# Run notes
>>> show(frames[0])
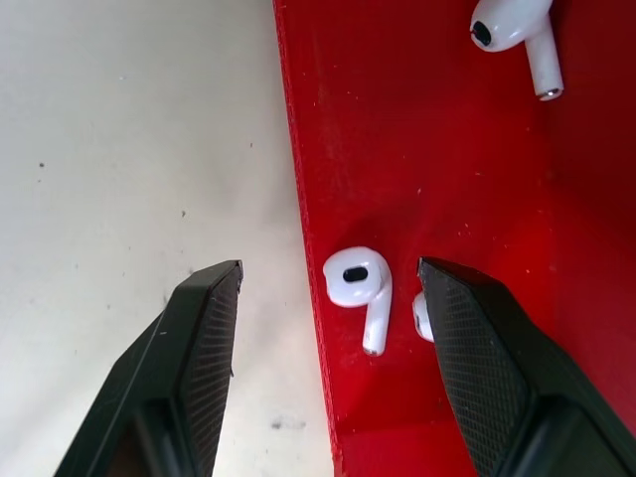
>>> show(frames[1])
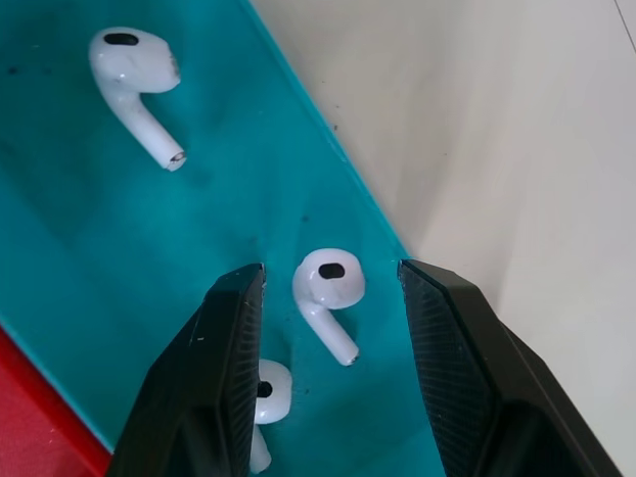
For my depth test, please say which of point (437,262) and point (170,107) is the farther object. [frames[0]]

point (170,107)

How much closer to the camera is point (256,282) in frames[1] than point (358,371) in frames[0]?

3.9 centimetres

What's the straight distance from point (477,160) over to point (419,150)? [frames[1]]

2.0 centimetres

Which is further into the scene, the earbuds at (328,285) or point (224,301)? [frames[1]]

the earbuds at (328,285)

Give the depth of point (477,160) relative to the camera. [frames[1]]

13.0 centimetres

